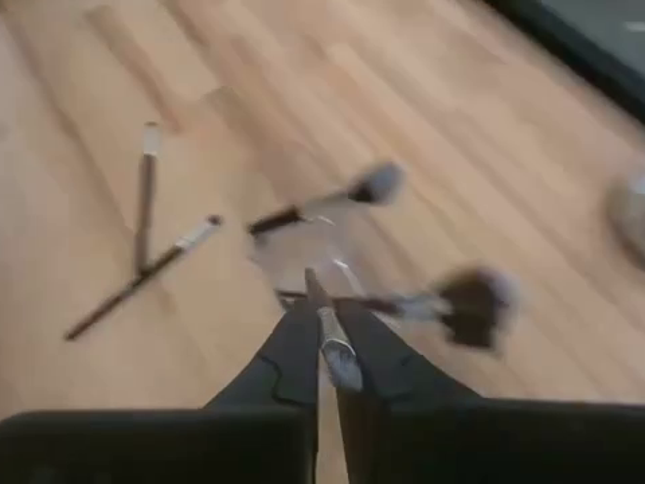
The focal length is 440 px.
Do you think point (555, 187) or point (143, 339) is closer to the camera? Of point (555, 187) and point (143, 339), the camera is closer to point (143, 339).
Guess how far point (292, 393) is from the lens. In this image, the depth of point (292, 393) is roughly 6.2 centimeters.
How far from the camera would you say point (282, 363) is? Along the camera's viewing axis, point (282, 363) is 7.0 centimeters out.
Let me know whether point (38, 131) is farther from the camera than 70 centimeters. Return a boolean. False
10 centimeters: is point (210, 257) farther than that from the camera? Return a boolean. True
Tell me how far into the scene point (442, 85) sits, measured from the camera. Point (442, 85) has a depth from the camera of 39.2 centimeters.
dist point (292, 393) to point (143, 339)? The real-world distance between point (292, 393) and point (143, 339) is approximately 27.0 centimeters.
